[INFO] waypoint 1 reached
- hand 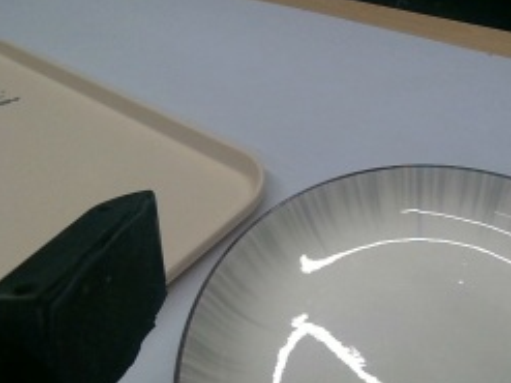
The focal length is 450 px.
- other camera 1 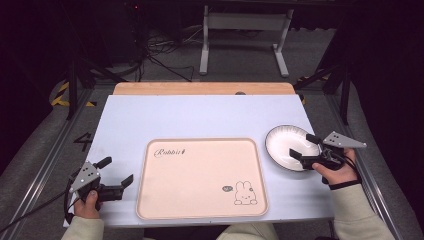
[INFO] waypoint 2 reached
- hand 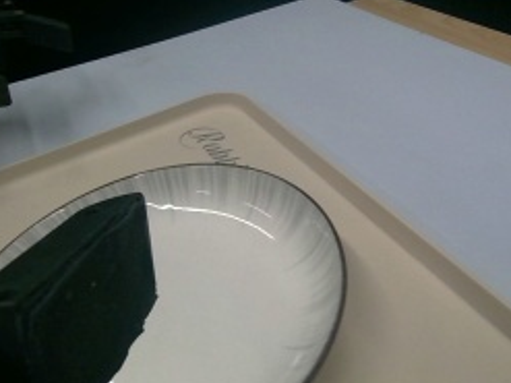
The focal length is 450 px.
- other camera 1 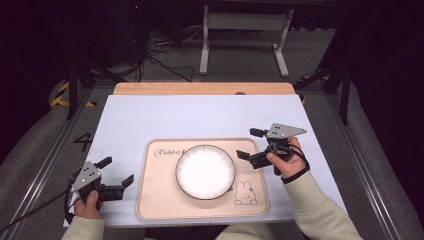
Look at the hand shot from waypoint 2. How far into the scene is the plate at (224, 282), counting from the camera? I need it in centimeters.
25.1 centimeters
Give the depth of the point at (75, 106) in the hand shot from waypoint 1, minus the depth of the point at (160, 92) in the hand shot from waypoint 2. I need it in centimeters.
-9.2 centimeters
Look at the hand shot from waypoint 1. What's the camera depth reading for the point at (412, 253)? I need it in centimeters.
20.9 centimeters
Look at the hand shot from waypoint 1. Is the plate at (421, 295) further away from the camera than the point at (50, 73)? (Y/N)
N
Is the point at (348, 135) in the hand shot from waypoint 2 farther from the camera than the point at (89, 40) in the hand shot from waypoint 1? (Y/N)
N
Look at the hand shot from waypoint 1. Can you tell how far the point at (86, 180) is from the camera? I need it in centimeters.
28.8 centimeters
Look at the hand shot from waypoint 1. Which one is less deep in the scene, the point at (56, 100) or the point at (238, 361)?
The point at (238, 361)
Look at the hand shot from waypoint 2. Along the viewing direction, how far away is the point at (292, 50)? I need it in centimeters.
48.2 centimeters
